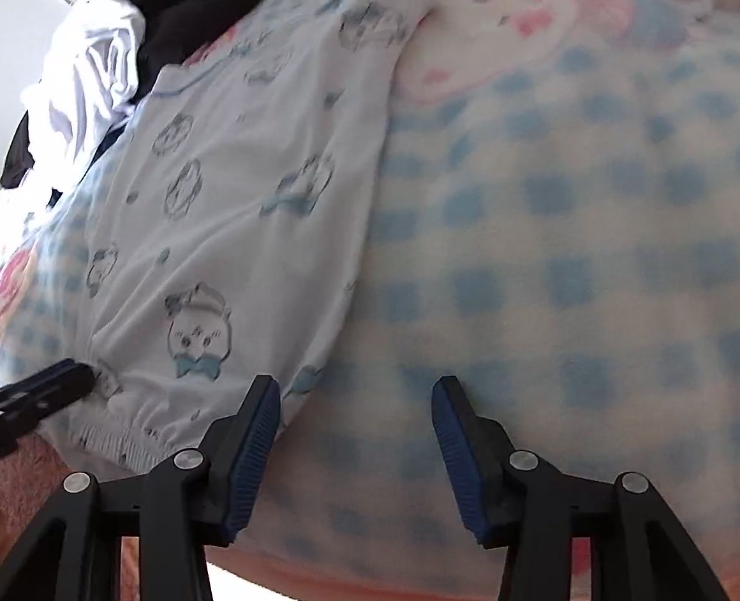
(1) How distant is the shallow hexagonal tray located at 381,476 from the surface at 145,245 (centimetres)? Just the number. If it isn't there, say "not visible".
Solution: not visible
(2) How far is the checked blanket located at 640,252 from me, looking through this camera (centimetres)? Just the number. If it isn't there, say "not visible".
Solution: 8.4
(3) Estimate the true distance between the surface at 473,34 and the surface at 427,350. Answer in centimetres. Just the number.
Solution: 15.9
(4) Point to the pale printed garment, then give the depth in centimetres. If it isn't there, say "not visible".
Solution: 252,202, 15.8 cm
